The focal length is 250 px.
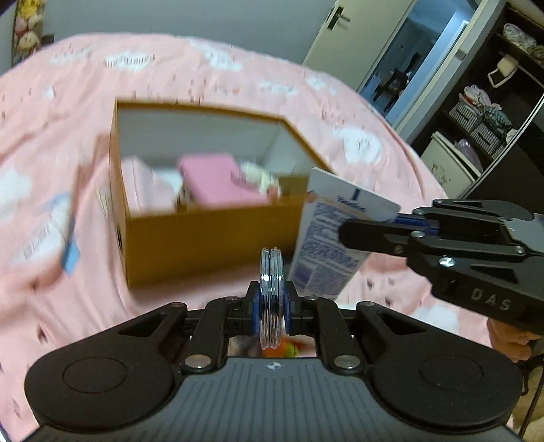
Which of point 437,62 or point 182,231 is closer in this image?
point 182,231

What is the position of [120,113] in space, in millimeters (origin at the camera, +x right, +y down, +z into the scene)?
(-208, -155, 274)

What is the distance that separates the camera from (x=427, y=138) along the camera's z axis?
1911mm

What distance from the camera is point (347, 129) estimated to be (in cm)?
70.6

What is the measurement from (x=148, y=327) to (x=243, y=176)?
24.3 centimetres

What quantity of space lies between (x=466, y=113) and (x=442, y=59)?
1.351m

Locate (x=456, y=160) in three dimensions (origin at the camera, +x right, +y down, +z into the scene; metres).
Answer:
(1.520, -0.551, 1.643)

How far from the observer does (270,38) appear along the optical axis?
67.99 inches

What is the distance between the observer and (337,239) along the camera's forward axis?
0.162 meters

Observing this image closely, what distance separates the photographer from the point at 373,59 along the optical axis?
2099mm

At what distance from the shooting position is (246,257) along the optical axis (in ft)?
1.043

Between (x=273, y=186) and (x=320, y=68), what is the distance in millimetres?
2289

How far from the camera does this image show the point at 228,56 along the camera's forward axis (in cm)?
85.6

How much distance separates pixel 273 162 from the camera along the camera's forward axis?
471 millimetres

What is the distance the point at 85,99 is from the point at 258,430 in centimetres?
62.8

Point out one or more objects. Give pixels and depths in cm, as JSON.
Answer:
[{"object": "Vaseline tube", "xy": [326, 251], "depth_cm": 17.0}, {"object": "round compact", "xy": [271, 292], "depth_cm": 13.2}, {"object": "bedspread", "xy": [203, 68], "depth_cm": 68.1}]

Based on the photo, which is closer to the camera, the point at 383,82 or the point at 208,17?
the point at 208,17
